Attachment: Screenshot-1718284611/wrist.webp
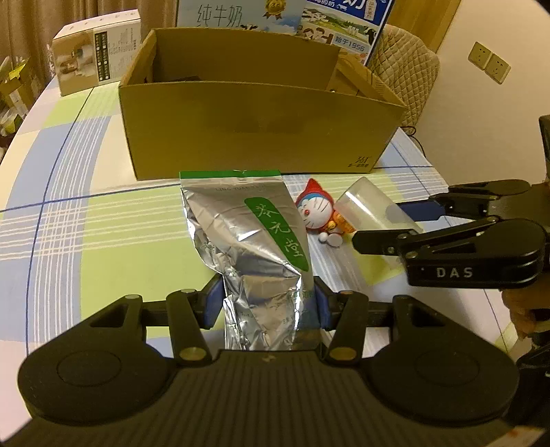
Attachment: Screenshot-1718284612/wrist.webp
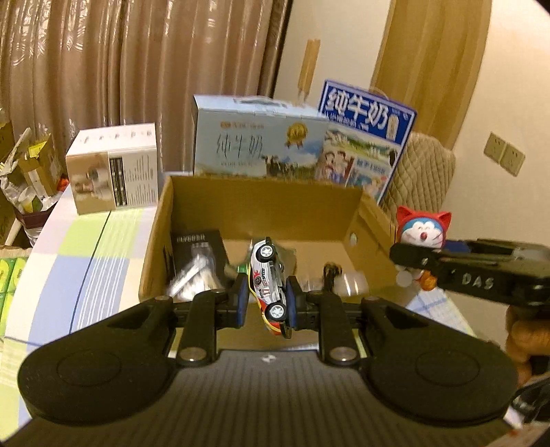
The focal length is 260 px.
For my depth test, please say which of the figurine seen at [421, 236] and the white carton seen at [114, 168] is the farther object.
white carton
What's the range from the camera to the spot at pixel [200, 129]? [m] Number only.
0.426
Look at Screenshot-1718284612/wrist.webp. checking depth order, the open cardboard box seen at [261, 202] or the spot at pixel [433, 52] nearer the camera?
open cardboard box seen at [261, 202]
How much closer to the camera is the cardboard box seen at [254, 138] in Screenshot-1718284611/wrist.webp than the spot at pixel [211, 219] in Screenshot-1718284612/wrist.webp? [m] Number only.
0.143
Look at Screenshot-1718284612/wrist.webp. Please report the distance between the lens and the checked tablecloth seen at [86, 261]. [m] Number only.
0.342
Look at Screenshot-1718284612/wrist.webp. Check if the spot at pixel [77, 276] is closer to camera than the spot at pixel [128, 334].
No.
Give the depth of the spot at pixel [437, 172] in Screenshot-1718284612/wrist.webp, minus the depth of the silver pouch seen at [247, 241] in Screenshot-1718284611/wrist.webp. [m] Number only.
0.639
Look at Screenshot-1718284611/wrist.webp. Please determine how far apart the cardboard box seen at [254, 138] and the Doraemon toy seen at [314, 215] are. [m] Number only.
0.105
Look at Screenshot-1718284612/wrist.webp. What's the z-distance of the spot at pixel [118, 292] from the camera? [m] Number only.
0.319
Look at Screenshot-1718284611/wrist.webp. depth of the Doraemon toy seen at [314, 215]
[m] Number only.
0.262
